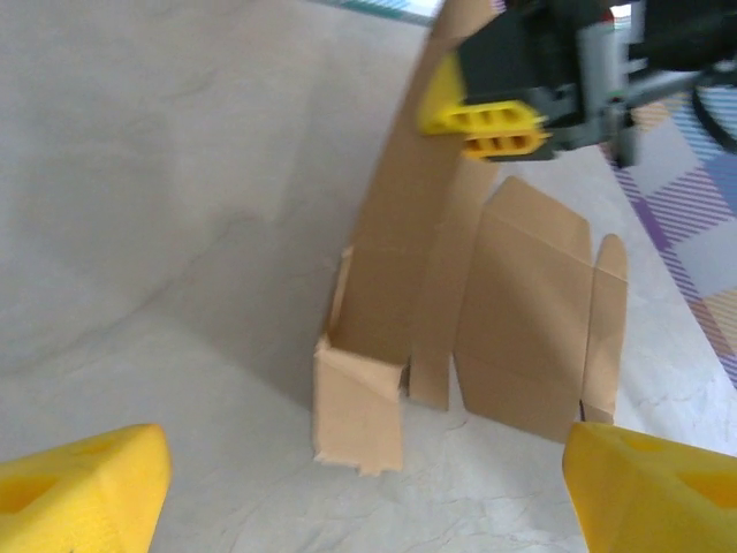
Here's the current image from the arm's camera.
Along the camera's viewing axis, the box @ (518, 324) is 17.3 inches out.
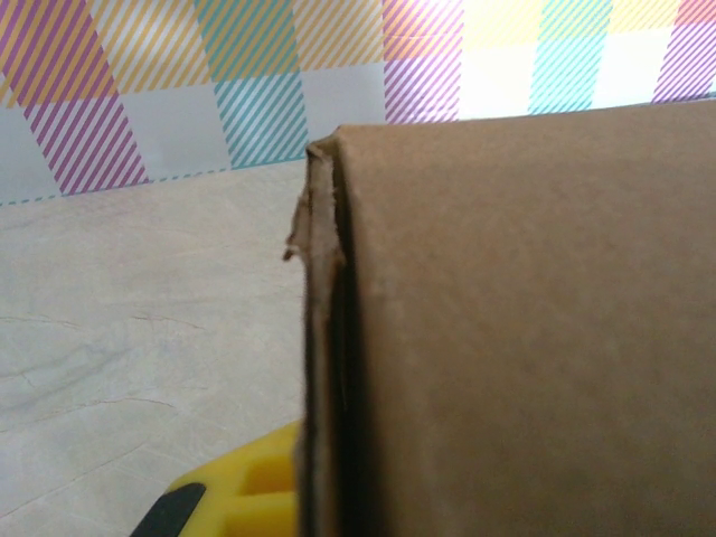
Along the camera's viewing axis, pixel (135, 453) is 7.7 inches out.
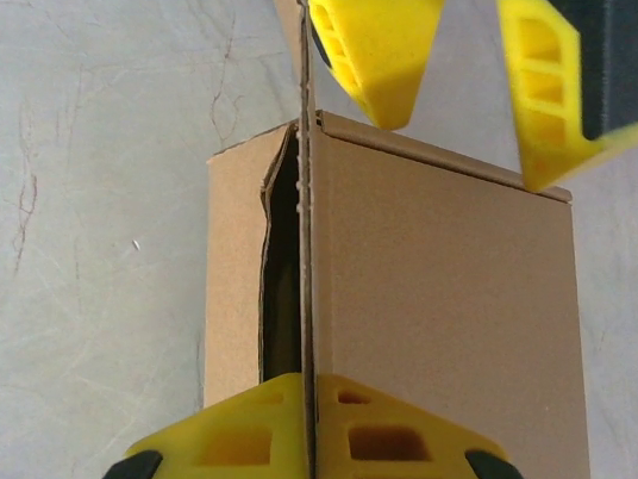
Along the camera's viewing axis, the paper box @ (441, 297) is 5.4 inches out.
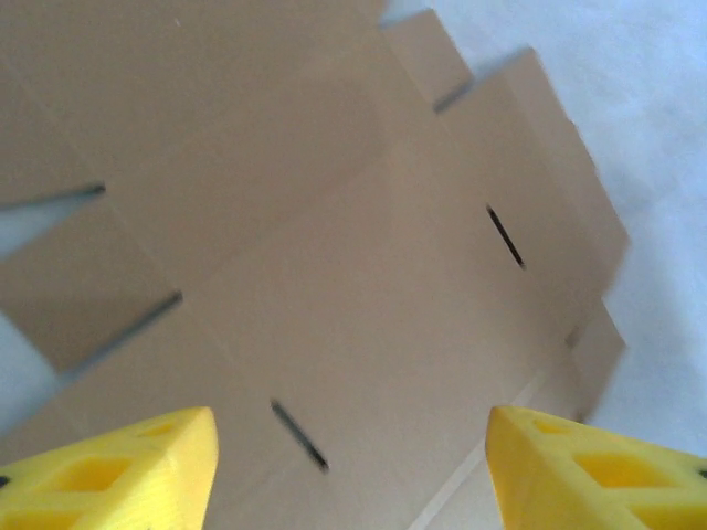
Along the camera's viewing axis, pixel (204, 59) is 7.3 inches out.
